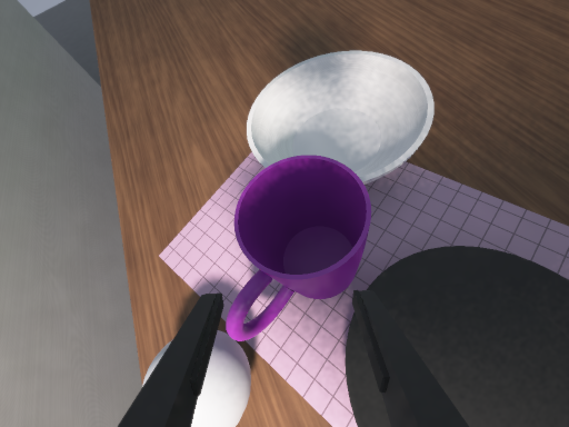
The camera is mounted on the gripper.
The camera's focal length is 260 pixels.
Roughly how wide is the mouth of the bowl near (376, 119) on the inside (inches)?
6.0
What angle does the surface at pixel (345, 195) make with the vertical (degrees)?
3
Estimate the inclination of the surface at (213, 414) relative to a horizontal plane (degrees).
50
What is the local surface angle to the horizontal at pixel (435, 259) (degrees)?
22
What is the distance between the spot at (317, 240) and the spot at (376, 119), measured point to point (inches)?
5.6
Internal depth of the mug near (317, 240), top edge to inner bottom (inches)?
3.5
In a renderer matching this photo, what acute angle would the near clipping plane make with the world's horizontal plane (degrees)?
30
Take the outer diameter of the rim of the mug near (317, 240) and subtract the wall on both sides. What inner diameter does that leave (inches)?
2.8
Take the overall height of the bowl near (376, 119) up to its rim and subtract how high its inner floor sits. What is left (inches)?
1.6
